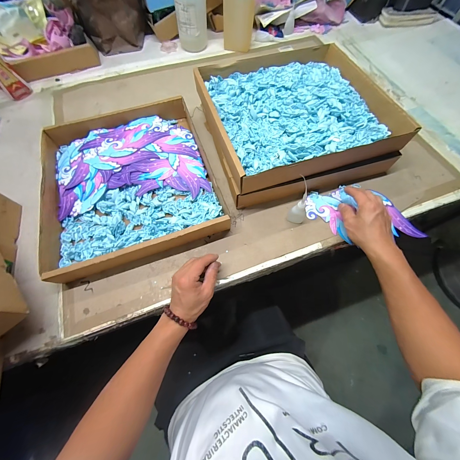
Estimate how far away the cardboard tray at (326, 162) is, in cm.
48.6
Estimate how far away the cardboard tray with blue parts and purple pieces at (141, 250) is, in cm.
47.0
